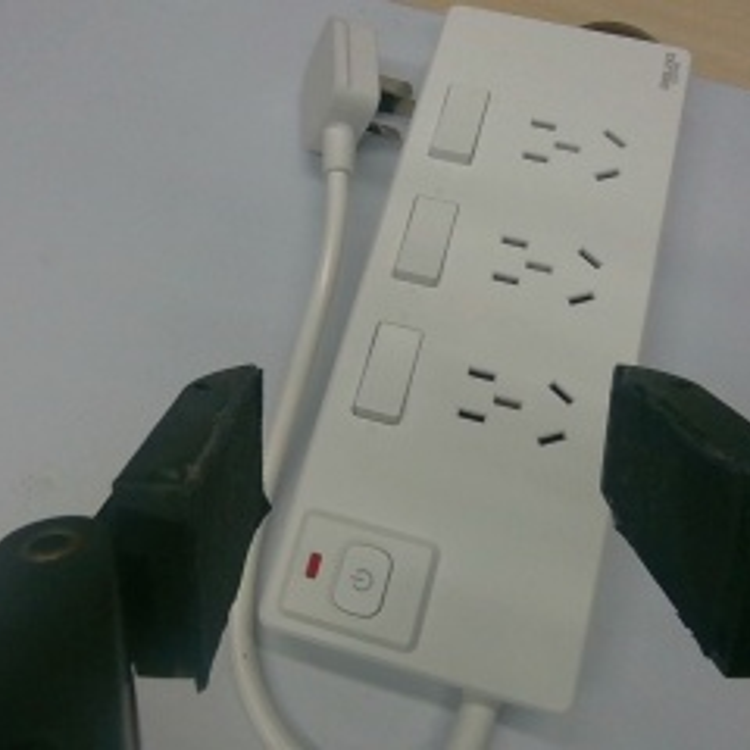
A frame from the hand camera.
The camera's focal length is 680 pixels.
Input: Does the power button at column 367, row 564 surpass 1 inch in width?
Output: No.
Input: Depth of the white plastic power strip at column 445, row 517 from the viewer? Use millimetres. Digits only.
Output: 185
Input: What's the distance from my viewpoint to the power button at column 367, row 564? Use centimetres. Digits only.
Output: 18
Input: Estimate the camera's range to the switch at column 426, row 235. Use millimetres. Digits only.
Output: 208
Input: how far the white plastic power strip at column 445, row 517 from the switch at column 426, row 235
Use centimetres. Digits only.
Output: 8
